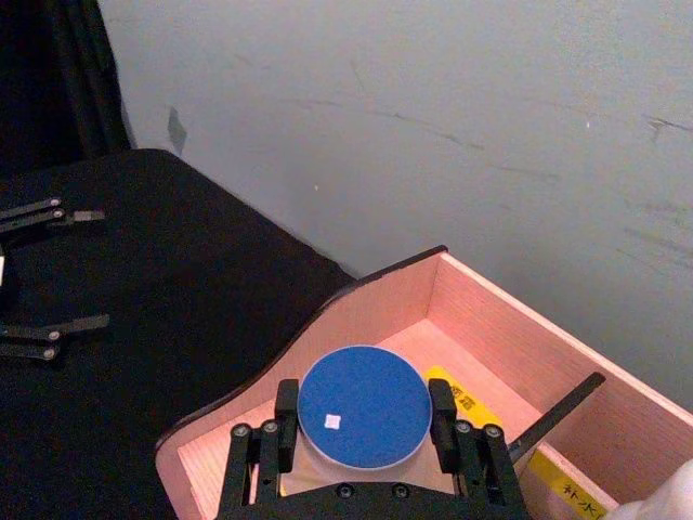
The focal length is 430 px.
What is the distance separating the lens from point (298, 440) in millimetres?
143

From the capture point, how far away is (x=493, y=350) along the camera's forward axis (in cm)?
25.0

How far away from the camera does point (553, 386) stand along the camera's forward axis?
220 mm

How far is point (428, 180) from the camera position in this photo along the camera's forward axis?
0.343m

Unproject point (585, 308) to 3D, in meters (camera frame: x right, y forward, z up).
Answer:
(0.163, 0.286, -0.032)

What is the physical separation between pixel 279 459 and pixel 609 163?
0.767 feet

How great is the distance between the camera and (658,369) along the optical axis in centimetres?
26.6

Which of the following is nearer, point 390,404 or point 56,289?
point 390,404

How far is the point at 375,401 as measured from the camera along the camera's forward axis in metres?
0.147

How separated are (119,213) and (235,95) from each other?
21.5cm

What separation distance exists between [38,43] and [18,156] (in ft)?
0.624

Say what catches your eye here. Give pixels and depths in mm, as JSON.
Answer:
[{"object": "watermelon frost", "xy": [360, 410], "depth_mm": 145}]

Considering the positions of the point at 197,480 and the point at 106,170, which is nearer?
the point at 197,480

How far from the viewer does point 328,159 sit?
1.396 feet

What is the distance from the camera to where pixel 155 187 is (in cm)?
60.8

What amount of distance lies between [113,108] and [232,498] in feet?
2.806

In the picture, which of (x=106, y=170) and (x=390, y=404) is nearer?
(x=390, y=404)

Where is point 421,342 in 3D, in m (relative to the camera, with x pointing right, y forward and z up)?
(0.050, 0.274, -0.053)
